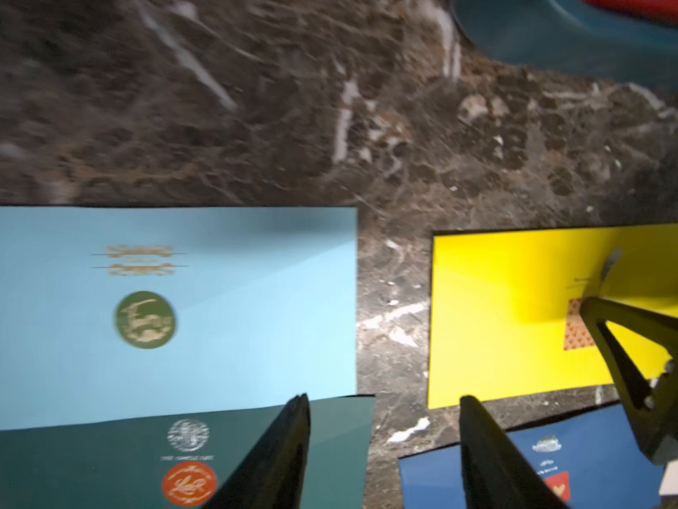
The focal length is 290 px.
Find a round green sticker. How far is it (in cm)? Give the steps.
Pixel: (145, 317)
Edge pixels: (139, 347), (152, 293)
Size in pixels = √((152 - 139)² + (347 - 293)²) = 56 px
Actual size ≈ 3.1 cm
Distance from the camera = focal length × actual size / size in pixels = 290 × 3.1 / 56 = 16.1 cm
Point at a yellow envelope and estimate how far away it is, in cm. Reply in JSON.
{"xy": [507, 280], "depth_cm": 17.8}
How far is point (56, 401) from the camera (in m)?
0.154
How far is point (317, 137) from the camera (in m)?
0.146
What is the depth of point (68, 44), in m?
0.124
